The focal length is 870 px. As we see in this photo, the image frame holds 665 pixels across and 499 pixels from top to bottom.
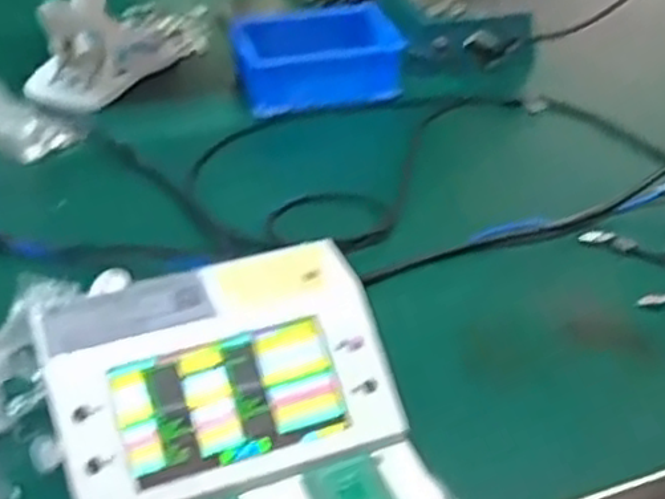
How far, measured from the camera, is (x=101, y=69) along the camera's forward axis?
0.812 meters

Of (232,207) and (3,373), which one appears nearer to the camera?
(3,373)

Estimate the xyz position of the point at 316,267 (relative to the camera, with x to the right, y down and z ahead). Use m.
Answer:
(-0.009, 0.010, 0.491)

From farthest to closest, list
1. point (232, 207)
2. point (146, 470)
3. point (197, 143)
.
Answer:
point (197, 143) → point (232, 207) → point (146, 470)

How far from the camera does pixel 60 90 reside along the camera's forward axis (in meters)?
0.796

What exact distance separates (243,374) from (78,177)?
32.4cm

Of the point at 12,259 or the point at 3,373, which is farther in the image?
the point at 12,259

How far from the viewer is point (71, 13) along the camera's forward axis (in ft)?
2.648

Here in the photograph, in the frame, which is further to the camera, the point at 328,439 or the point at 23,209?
the point at 23,209

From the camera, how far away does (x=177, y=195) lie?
0.691 m

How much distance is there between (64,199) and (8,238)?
0.205 ft

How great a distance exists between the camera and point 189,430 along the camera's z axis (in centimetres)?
43.7

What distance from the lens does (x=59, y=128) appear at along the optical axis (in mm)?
749

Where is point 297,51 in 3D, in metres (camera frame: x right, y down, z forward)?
(-0.032, -0.184, 0.831)

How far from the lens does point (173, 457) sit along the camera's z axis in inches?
16.91

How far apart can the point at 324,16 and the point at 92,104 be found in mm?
235

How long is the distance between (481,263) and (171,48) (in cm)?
41.9

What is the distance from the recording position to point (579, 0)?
1.144 m

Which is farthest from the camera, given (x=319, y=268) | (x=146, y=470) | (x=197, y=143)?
(x=197, y=143)

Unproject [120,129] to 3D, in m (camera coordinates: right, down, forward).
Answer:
(-0.185, -0.104, 0.772)

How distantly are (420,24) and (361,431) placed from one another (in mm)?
526

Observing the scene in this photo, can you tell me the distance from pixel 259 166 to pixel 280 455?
13.24 inches

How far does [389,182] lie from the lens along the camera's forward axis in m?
0.702
